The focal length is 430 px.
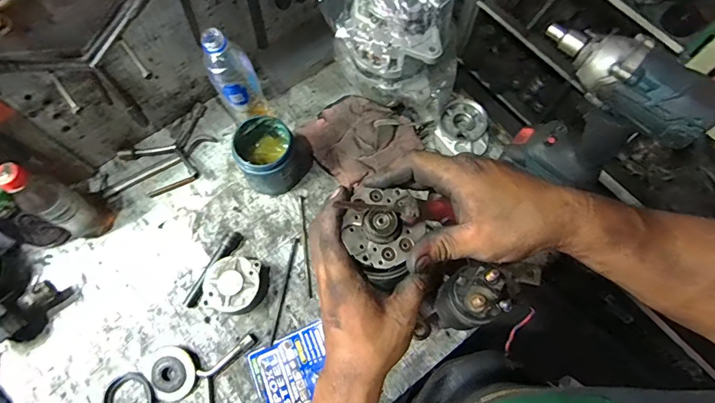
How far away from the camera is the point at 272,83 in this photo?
764mm

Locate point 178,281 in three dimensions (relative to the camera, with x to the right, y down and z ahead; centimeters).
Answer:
(-27.2, 12.2, 64.3)

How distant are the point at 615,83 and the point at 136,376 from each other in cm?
67.9

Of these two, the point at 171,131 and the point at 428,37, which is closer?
the point at 428,37

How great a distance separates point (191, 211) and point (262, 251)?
137 millimetres

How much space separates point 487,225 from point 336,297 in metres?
0.134

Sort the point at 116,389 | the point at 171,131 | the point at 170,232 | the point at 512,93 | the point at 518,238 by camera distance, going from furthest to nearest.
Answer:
the point at 512,93
the point at 171,131
the point at 170,232
the point at 116,389
the point at 518,238

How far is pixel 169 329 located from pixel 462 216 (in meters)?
0.487

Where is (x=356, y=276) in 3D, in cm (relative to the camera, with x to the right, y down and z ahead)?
(-0.1, 6.2, 35.2)

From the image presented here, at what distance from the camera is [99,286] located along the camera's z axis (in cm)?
64.3

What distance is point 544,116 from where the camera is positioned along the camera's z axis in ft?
5.415

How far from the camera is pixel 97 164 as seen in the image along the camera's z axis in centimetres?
70.5

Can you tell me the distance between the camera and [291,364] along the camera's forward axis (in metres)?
0.602

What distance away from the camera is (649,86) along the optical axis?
15.43 inches

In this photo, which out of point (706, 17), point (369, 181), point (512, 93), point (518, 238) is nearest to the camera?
point (518, 238)

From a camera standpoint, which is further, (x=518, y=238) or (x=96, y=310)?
(x=96, y=310)

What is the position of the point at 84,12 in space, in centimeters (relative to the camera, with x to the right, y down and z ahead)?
(-32.6, -22.5, 50.8)

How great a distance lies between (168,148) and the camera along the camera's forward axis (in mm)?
718

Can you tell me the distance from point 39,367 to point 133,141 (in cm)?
36.8

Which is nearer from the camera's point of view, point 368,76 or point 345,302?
point 345,302

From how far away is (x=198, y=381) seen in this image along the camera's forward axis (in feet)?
1.930

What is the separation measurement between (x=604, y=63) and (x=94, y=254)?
0.723 meters

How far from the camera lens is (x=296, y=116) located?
0.757 metres
